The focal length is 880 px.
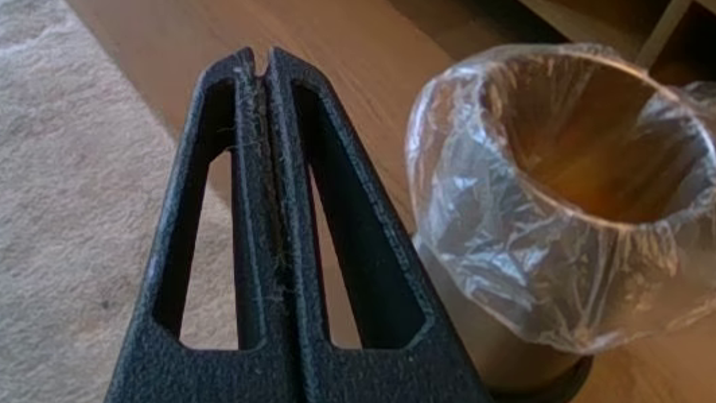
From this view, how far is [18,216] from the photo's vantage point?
952mm

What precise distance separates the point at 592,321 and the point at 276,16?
73.9 cm

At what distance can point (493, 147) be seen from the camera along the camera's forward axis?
0.720 meters

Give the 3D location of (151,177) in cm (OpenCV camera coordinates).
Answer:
(-24.7, -2.6, 103.0)

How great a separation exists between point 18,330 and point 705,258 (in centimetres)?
62.2

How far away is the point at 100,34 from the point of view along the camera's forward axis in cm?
118.2

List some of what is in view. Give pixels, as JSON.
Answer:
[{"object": "bin", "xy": [590, 206]}]

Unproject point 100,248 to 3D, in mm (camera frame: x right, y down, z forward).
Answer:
(-286, 55, 953)

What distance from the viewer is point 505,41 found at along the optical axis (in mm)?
1350

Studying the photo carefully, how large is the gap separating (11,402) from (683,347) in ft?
2.339

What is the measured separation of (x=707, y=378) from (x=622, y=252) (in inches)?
15.83

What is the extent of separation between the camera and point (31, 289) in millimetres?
900

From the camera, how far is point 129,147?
1.054 meters

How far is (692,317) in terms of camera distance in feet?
2.374

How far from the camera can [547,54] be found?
32.18 inches
